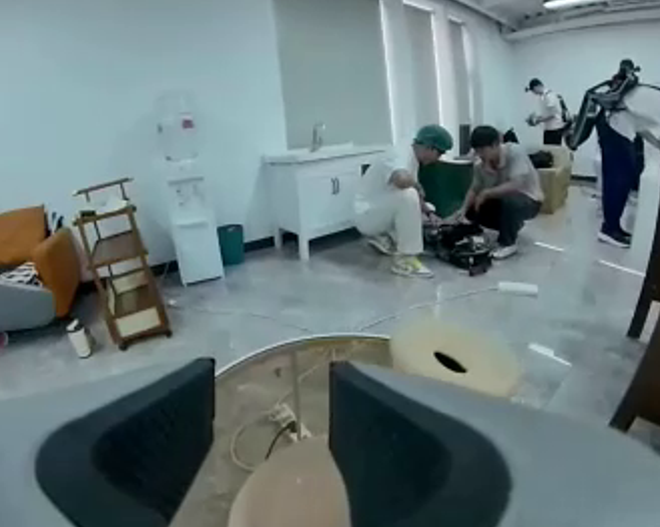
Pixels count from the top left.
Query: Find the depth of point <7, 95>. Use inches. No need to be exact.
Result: 41
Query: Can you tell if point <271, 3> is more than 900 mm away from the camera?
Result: Yes.
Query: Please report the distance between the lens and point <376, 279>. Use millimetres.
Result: 1896
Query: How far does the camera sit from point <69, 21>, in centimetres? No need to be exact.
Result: 112
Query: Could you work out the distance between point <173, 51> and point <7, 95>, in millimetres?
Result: 1202
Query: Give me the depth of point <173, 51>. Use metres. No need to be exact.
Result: 1.62
